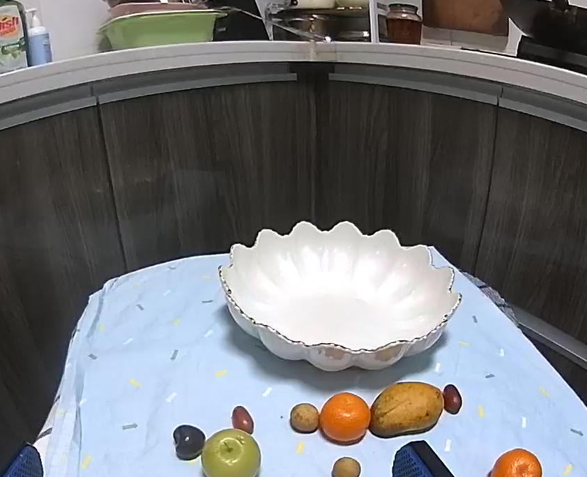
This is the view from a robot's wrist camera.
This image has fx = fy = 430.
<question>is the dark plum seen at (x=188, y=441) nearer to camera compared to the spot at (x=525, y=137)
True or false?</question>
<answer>True</answer>
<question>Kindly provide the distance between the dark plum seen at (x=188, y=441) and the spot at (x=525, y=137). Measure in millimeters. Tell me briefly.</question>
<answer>distance from the dark plum seen at (x=188, y=441) to the spot at (x=525, y=137) is roughly 608 mm</answer>
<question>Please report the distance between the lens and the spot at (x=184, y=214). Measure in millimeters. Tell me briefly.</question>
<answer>Looking through the camera, the spot at (x=184, y=214) is about 731 mm away.</answer>
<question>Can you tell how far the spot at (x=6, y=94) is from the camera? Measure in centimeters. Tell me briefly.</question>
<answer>The z-distance from the camera to the spot at (x=6, y=94) is 44.9 cm.</answer>
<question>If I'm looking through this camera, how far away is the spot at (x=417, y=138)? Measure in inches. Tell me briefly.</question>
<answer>The estimated depth of the spot at (x=417, y=138) from the camera is 28.4 in.</answer>
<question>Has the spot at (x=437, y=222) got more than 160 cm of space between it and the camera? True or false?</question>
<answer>False</answer>
